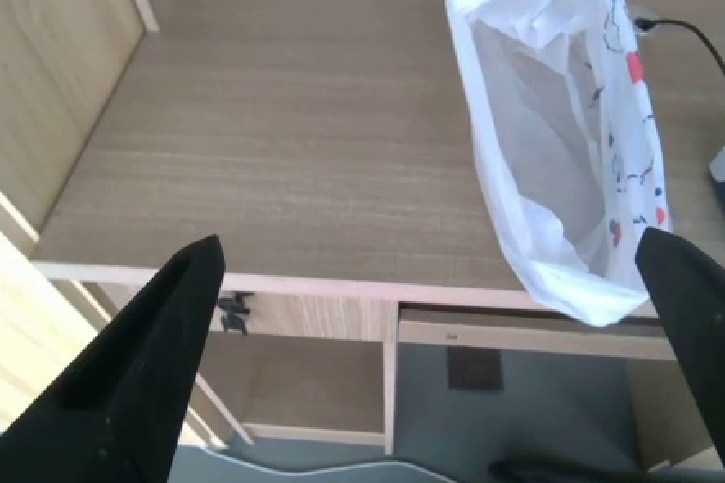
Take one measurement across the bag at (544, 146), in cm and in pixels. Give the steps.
Physical size ≈ 13.2 cm
Edges: (476, 159), (657, 125)
Apparent size = sqrt((657 - 476)^2 + (159 - 125)^2) = 184 px
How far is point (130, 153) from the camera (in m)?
0.524
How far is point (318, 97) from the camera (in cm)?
57.1
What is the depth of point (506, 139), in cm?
50.0
